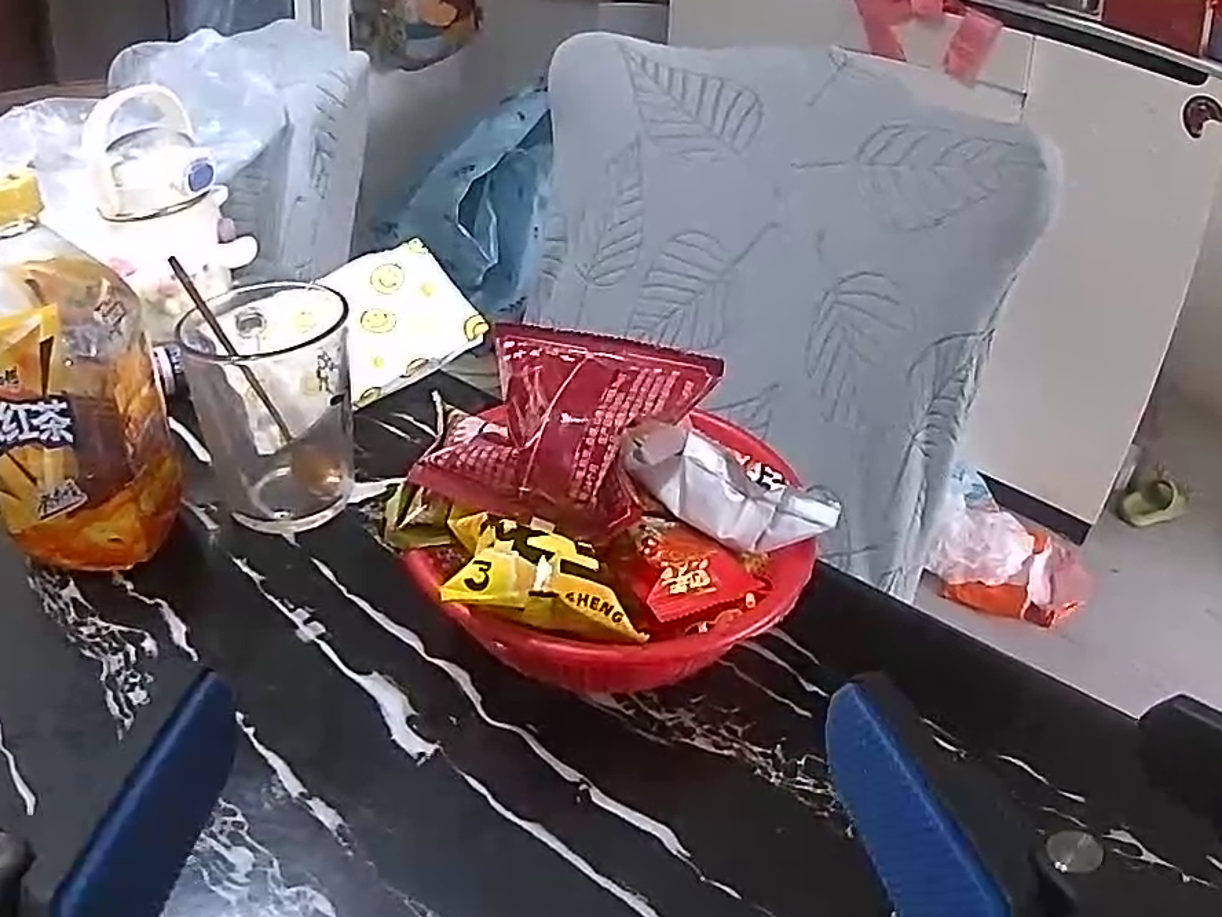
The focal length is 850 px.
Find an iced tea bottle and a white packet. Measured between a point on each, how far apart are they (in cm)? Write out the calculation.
Iced tea bottle: at (68, 410), depth ≈ 33.5 cm
White packet: at (735, 486), depth ≈ 31.9 cm
Gap in the image plane ≈ 28.5 cm
Depth gap = 33.5 − 31.9 = 1.6 cm
Distance = √(gap in the image plane² + depth gap²) = √(28.5² + 1.6²) = 28.5 cm
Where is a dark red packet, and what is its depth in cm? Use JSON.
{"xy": [584, 410], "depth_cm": 32.0}
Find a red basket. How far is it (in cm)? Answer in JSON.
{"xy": [611, 665], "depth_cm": 30.1}
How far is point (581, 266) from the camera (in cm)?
73.5
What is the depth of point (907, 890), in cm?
8.4
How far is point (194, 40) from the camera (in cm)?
70.4
